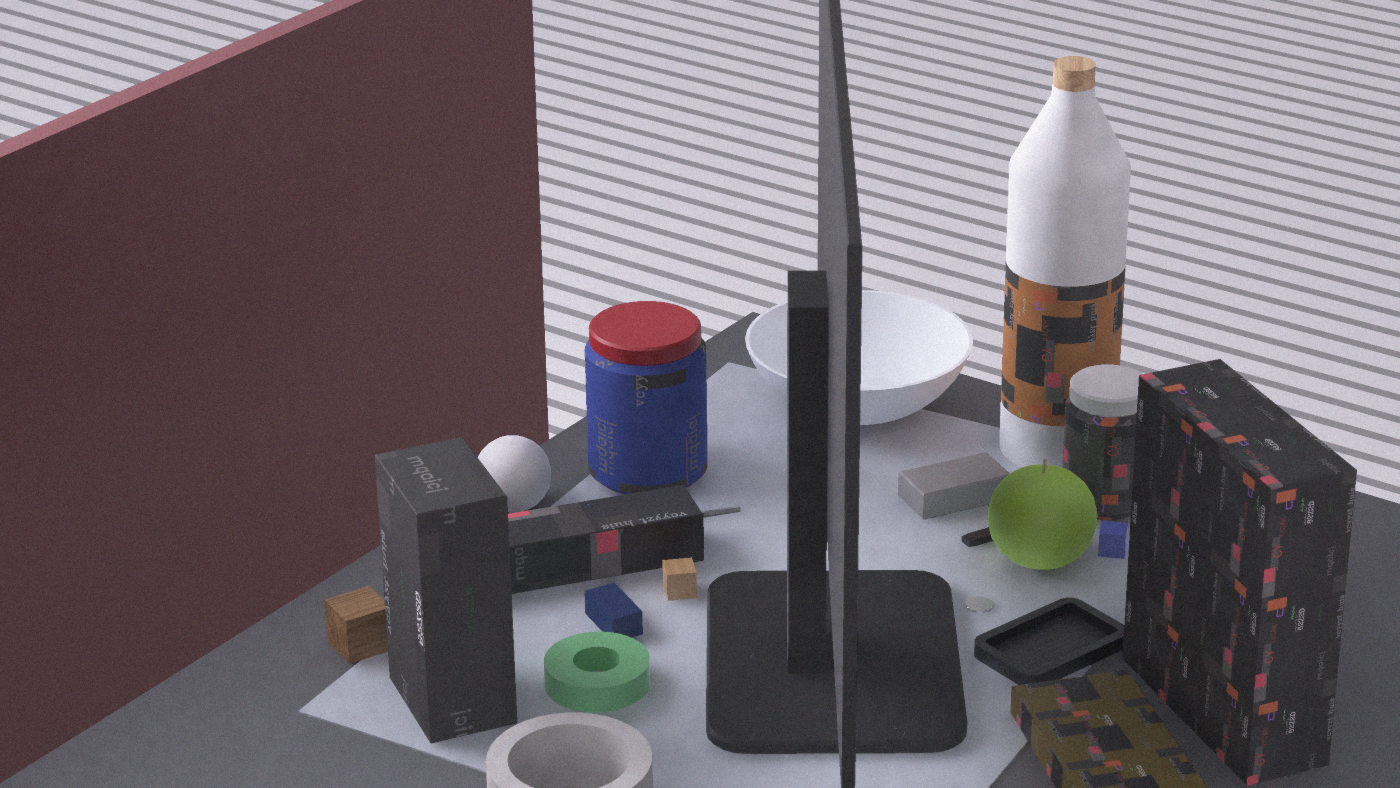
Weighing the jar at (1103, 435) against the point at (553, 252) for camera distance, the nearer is the jar at (1103, 435).
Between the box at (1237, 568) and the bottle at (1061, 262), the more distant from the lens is the bottle.
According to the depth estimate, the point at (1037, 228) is 226 centimeters from the camera.
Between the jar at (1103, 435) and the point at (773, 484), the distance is 25 centimeters.
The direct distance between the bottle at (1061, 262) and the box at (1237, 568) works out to 39 centimeters.
